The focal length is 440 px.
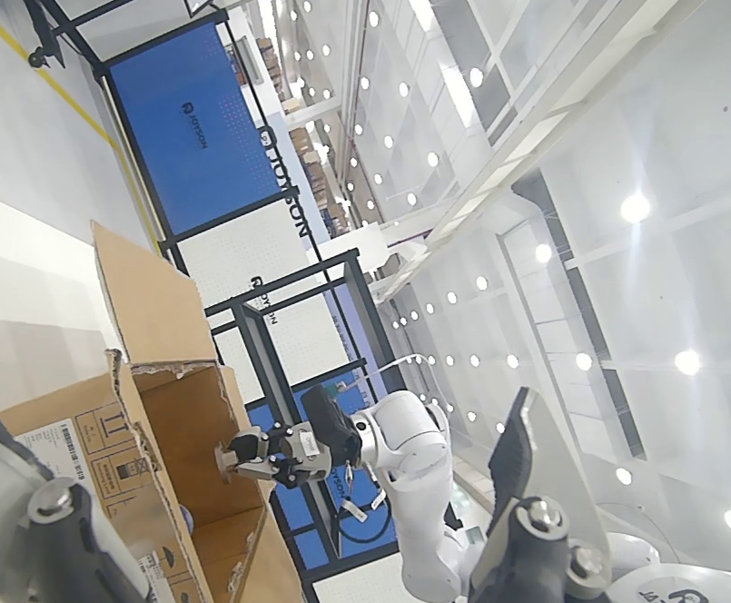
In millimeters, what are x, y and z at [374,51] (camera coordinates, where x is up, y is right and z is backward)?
(2998, 91, -5751)

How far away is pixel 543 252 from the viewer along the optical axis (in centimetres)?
554.4

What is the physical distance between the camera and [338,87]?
5888 mm

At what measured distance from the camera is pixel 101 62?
3.403 meters

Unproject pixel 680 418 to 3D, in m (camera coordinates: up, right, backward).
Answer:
(-1.191, 3.239, -4.628)

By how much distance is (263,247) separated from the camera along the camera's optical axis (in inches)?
134.06

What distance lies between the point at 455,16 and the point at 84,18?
3.566 metres

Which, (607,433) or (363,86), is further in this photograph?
(363,86)

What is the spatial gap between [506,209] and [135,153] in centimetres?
423.7

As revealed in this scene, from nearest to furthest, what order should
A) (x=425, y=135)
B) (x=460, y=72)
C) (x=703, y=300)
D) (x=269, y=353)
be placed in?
(x=269, y=353)
(x=703, y=300)
(x=460, y=72)
(x=425, y=135)

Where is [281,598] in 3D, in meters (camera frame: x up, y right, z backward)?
(-0.341, -0.093, -0.445)

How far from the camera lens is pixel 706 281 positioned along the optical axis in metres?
4.243

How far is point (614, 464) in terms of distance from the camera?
534.2 centimetres

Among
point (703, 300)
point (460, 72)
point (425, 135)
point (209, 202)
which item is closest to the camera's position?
point (209, 202)

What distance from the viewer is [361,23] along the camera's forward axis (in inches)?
209.89

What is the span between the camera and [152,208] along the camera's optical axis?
343.1 centimetres

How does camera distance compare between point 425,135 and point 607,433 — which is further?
point 425,135

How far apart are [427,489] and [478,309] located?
6.193 meters

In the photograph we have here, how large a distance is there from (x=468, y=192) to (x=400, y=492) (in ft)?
17.042

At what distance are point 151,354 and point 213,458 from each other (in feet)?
0.872

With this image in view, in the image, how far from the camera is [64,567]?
0.196 feet

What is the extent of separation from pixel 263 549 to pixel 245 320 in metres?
0.771
